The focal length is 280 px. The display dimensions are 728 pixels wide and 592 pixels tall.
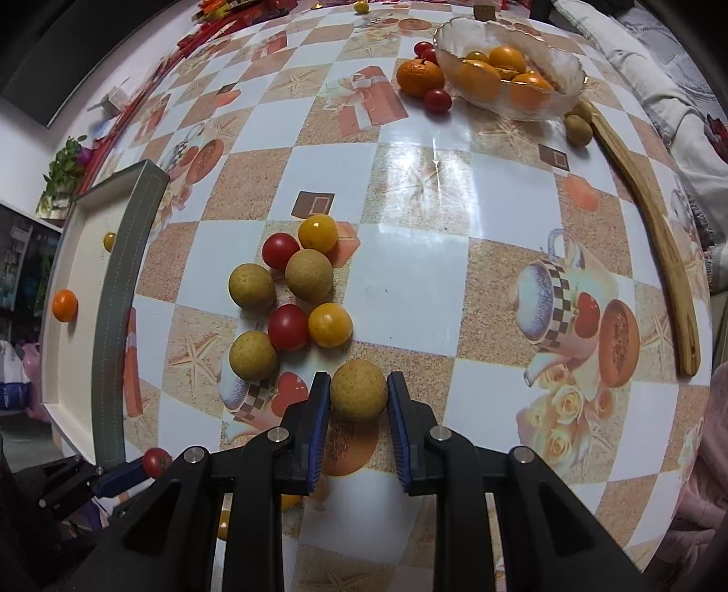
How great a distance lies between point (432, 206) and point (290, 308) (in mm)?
98

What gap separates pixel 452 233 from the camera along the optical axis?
14.5cm

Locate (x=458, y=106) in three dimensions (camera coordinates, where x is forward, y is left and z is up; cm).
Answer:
(16.2, -7.7, 15.6)

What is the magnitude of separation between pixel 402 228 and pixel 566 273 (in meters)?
0.101

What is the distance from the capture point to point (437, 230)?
147 mm

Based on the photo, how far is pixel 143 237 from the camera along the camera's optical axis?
19.2 centimetres

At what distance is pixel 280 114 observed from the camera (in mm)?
193

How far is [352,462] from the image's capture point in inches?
5.24

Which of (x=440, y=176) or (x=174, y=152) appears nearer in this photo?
(x=440, y=176)

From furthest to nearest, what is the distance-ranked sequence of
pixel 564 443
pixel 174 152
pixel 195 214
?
pixel 174 152
pixel 195 214
pixel 564 443

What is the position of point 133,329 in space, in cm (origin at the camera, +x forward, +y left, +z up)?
(18.3, 19.1, -1.6)

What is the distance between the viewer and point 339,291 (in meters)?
0.152

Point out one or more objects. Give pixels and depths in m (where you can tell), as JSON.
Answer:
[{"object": "tan longan", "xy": [358, 390], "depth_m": 0.109}, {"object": "mandarin", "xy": [420, 78], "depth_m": 0.148}, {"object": "wooden spatula", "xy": [655, 246]}, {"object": "glass bowl", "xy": [560, 64]}]

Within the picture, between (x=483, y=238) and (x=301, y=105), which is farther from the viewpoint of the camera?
(x=301, y=105)

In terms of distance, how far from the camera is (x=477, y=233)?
14.3 cm

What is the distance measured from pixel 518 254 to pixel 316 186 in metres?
0.130

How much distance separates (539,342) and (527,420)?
0.137 ft

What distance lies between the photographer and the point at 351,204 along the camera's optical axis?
0.160m
